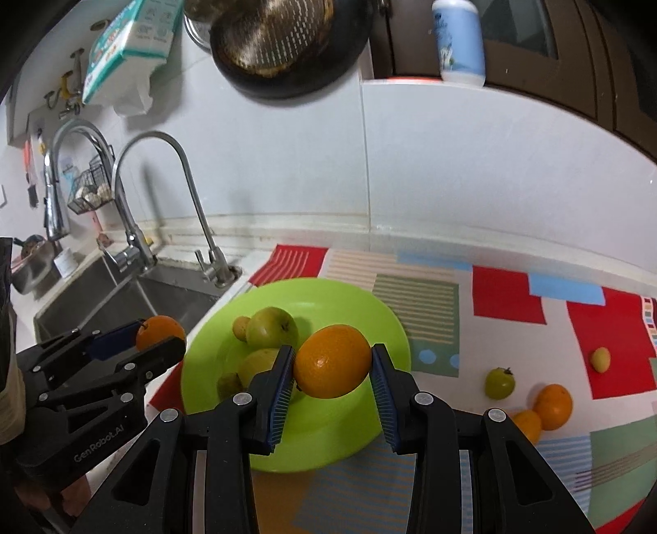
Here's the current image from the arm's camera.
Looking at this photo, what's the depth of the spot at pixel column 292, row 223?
39.5cm
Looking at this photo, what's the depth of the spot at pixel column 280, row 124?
30.0cm
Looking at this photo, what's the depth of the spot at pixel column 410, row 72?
25.2cm
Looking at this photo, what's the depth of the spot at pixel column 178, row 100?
30.3cm
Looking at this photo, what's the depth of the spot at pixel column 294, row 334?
22.9cm
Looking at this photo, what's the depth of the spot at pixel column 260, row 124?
30.7cm
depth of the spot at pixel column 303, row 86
24.2cm
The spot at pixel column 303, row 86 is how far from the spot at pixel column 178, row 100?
26.5cm
